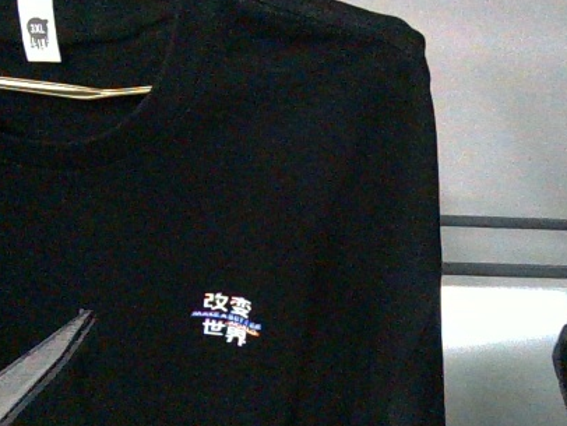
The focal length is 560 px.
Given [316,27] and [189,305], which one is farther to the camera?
[189,305]

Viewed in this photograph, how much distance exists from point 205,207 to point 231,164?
0.034m

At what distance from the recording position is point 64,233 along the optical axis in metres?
0.333

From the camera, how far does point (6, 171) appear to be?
310 mm

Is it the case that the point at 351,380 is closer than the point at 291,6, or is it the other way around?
the point at 291,6

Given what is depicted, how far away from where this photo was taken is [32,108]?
0.996 ft

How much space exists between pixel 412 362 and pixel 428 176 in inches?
5.06

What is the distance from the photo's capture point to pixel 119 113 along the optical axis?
302 mm

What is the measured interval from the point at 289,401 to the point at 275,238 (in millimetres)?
149

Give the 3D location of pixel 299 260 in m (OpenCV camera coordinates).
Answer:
(0.010, 0.030, 0.352)

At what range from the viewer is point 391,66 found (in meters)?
0.278

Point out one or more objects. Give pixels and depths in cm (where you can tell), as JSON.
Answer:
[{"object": "black T-shirt", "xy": [176, 197], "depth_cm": 31.9}, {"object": "wire coat hanger", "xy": [50, 85]}]

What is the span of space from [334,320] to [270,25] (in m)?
0.200

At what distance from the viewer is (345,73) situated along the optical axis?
0.279m

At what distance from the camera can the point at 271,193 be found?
0.320 metres

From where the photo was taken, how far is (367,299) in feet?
1.164

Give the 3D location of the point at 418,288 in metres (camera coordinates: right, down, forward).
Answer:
(0.080, 0.045, 0.332)
